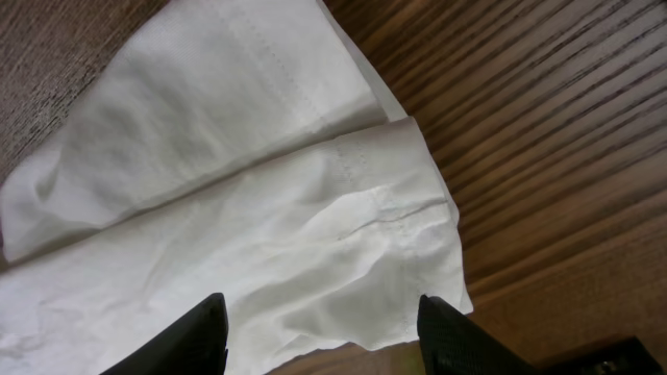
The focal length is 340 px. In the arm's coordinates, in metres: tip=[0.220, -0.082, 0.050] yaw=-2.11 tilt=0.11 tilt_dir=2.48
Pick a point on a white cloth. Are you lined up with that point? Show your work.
White cloth: pixel (311, 229)
Spot straight below the gripper: (332, 201)
Gap right in the picture ≈ -0.010 m
Gap up in the picture ≈ -0.015 m
Picture right, in the arm's axes = (cos(yaw), sin(yaw)) = (cos(-2.11), sin(-2.11)) = (-0.513, -0.858)
Picture up, in the arm's axes = (-sin(yaw), cos(yaw)) = (0.858, -0.513)
Move = gap right * picture right + gap up * picture up = -0.010 * (-0.513, -0.858) + (-0.015) * (0.858, -0.513) = (-0.008, 0.016) m
Goal = tip + move = (0.220, -0.082) + (-0.008, 0.016) = (0.212, -0.066) m
Length of the move = sqrt((-0.008)^2 + 0.016^2) = 0.018 m
Lined up (within 0.02 m)? 0.018 < 0.02, so yes
